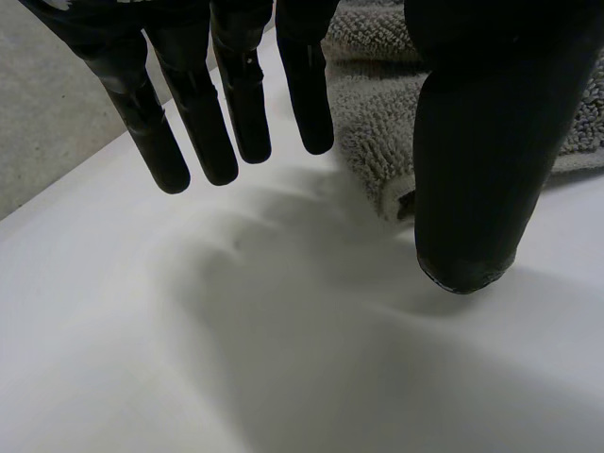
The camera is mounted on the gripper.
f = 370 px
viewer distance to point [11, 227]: 0.500 m
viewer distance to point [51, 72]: 0.534 m
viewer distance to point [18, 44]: 0.506 m
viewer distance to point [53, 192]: 0.534 m
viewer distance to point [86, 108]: 0.570 m
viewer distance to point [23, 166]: 0.534 m
